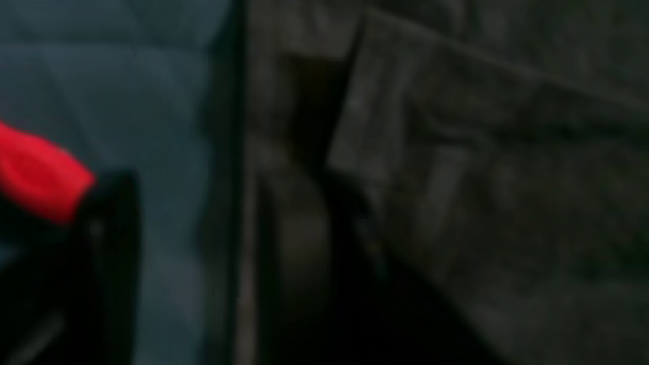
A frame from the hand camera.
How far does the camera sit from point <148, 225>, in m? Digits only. 0.196
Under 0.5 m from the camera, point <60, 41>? Yes
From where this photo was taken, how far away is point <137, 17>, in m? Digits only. 0.214
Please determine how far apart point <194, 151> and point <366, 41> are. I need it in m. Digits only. 0.060
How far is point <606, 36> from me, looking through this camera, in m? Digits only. 0.221
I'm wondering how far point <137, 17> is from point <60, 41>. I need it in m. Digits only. 0.026
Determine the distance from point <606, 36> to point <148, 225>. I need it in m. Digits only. 0.148
